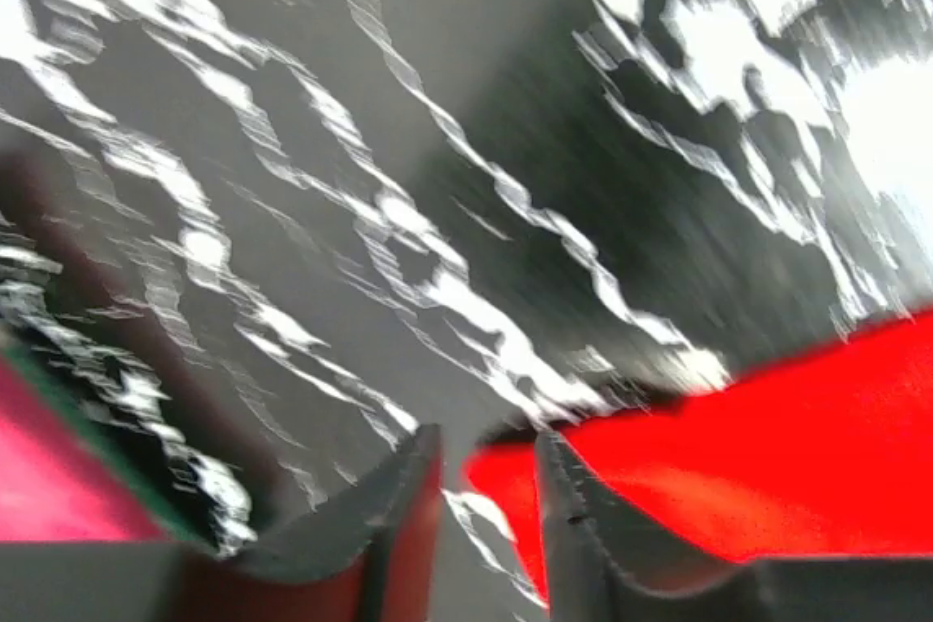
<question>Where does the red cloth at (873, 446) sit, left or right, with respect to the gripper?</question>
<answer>right</answer>
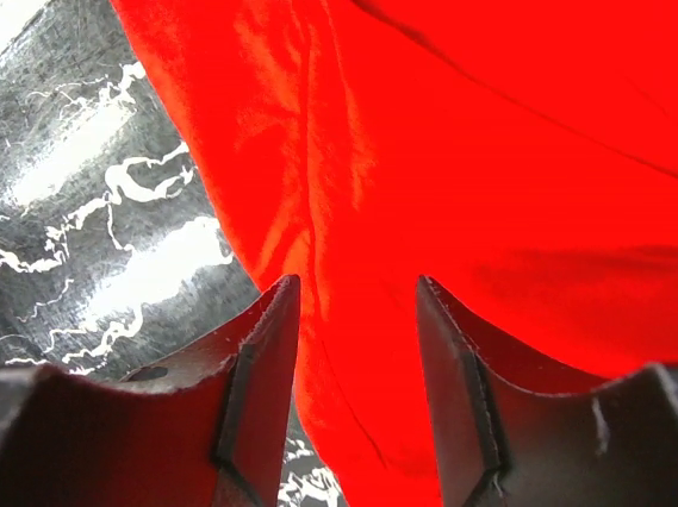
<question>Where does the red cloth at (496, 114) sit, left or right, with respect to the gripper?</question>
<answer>right</answer>
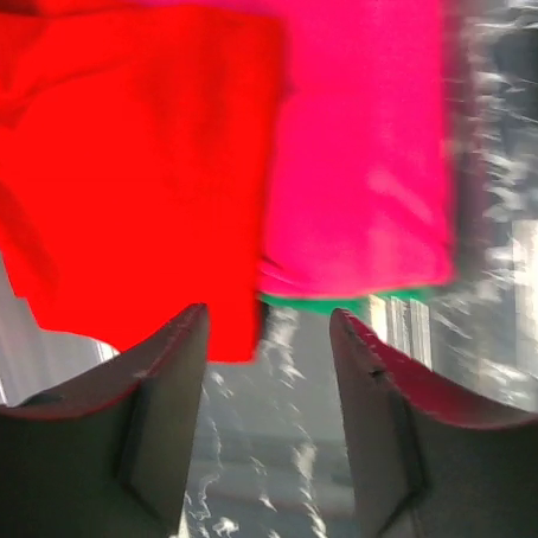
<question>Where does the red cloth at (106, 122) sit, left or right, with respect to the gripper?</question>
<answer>left</answer>
